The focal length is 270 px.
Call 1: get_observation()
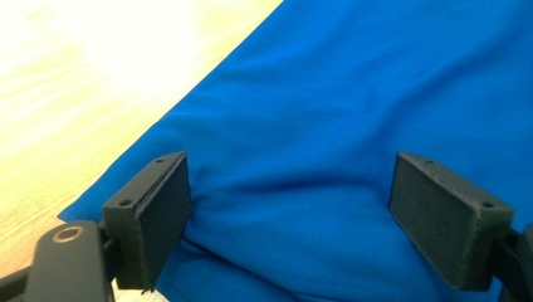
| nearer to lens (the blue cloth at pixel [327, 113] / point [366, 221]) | point [366, 221] |
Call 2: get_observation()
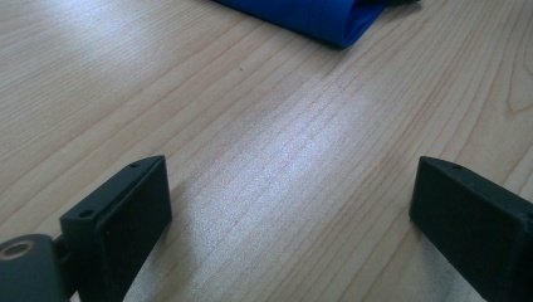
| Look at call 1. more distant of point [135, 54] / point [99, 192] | point [135, 54] |
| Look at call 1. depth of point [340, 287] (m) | 0.08 |
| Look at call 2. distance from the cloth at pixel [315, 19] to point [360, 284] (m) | 0.11 |
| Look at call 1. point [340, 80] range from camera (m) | 0.13 |
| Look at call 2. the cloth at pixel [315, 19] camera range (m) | 0.13 |
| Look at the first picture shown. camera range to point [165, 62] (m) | 0.15 |
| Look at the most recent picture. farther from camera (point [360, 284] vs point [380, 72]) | point [380, 72] |
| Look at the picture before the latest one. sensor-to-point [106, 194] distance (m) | 0.09 |
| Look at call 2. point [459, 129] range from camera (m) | 0.12 |
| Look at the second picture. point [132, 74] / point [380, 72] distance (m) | 0.12 |
